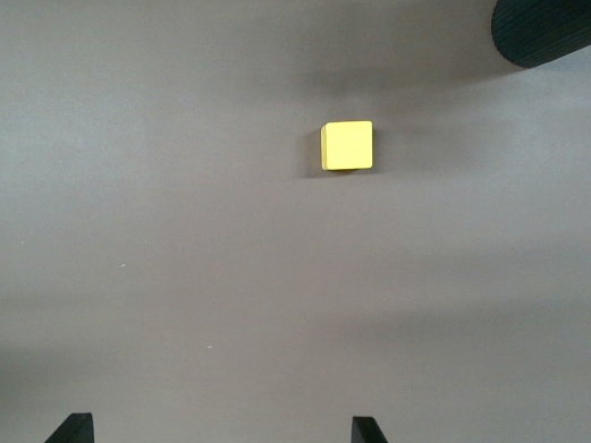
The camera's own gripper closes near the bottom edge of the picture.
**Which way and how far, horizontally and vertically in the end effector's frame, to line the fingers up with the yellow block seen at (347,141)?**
right by 11.2 cm, up by 15.9 cm

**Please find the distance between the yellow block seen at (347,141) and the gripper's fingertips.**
around 37.7 cm

